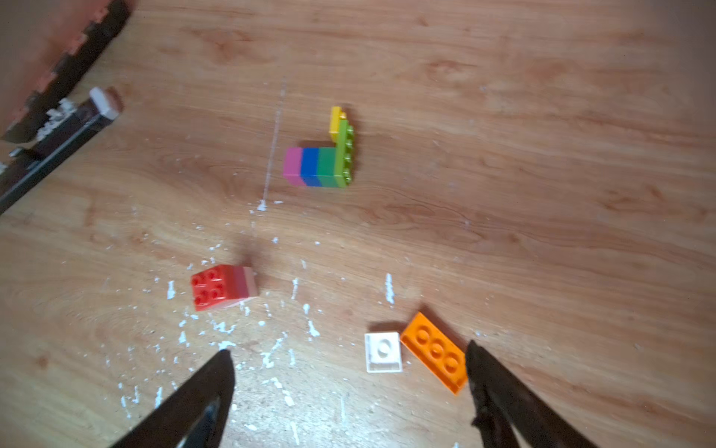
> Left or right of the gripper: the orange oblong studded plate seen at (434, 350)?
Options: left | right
right
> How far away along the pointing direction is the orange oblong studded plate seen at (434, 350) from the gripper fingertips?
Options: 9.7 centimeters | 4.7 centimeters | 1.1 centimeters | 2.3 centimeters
9.7 centimeters
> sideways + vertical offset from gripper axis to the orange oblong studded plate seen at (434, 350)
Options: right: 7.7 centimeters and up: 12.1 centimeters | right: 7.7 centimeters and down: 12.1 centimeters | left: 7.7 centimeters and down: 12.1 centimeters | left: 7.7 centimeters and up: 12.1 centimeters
right: 7.7 centimeters and down: 12.1 centimeters
